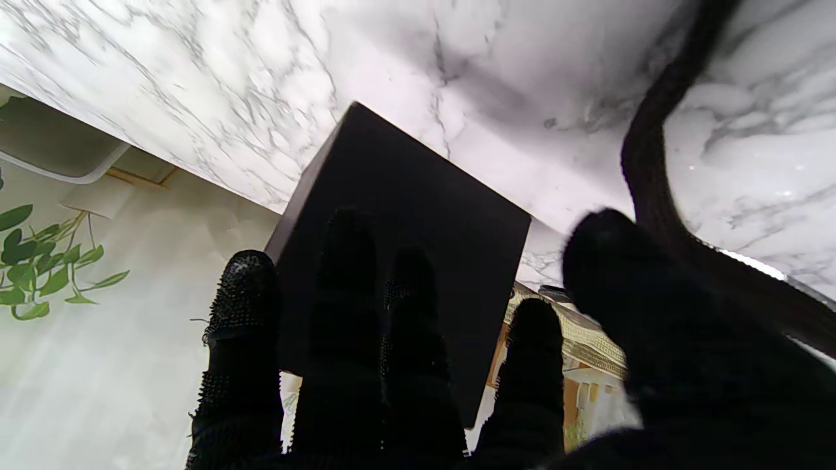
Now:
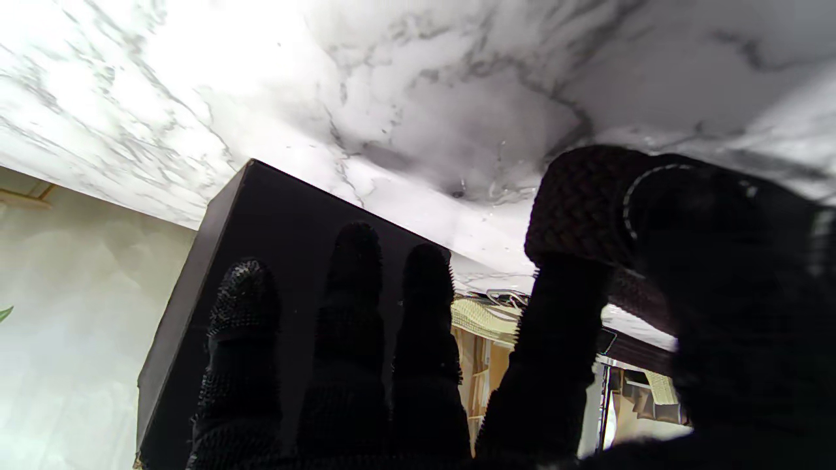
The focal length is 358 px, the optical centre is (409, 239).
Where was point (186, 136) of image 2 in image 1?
[301, 80]
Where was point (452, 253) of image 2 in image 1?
[531, 221]
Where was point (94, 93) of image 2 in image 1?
[235, 37]
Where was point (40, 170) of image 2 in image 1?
[168, 148]
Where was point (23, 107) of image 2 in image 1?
[174, 65]
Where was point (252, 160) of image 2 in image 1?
[353, 104]
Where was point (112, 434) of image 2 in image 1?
[192, 397]
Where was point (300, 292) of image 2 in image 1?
[388, 223]
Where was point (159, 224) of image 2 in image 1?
[251, 213]
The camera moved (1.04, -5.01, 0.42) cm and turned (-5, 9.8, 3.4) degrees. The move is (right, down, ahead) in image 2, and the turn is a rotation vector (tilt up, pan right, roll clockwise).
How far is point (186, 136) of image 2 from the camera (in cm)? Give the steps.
Same point in image 1: (301, 80)
Lens distortion: small
Without the rotation = (301, 80) rotated by (5, -9.8, -3.4) degrees = (211, 37)
Shift in y = 37 − 136 = -99 px
Pixels from centre = 37 − 239 = -202 px
Depth = (focal length × move down − pixels from centre × move ahead) ÷ shift = (358 × (-5.01) − (-202) × 0.42) ÷ (-99) = (-1793.58 − (-84.84)) ÷ (-99) = -1708.74 ÷ (-99) = 17.3 cm
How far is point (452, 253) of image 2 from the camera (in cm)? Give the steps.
Same point in image 1: (531, 221)
Lens distortion: small
Without the rotation = (531, 221) rotated by (5, -9.8, -3.4) degrees = (464, 186)
Shift in y = 186 − 253 = -67 px
Pixels from centre = 186 − 239 = -53 px
Depth = (focal length × move down − pixels from centre × move ahead) ÷ shift = (358 × (-5.01) − (-53) × 0.42) ÷ (-67) = (-1793.58 − (-22.26)) ÷ (-67) = -1771.32 ÷ (-67) = 26.4 cm
